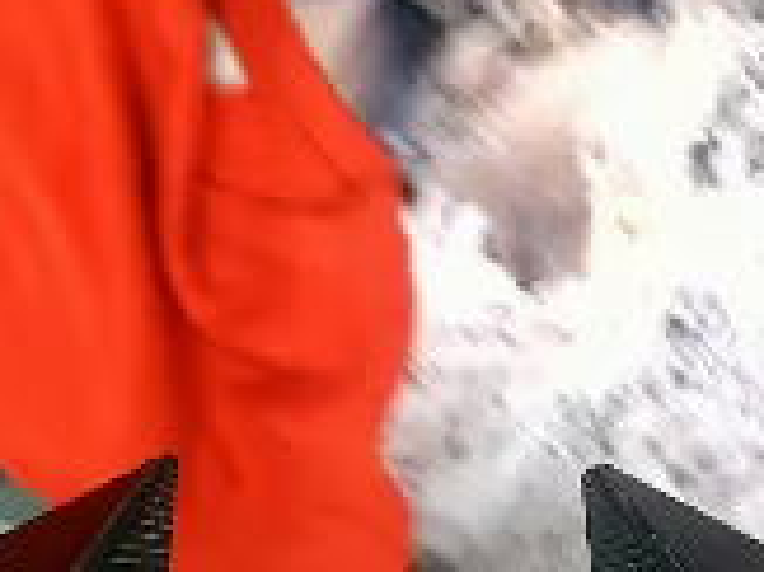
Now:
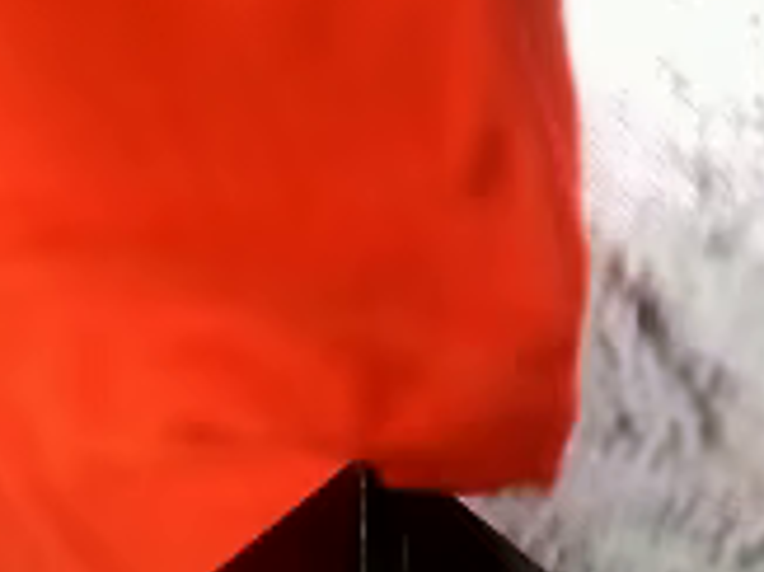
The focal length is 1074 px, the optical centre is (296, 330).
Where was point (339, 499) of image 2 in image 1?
on the gripper
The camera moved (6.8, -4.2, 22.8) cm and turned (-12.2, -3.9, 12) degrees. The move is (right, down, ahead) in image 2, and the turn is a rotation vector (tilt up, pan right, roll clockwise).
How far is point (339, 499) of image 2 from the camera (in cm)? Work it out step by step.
Same point in image 1: it moves with the camera, so can't triangulate
Depth by eye ≈ 14.5 cm
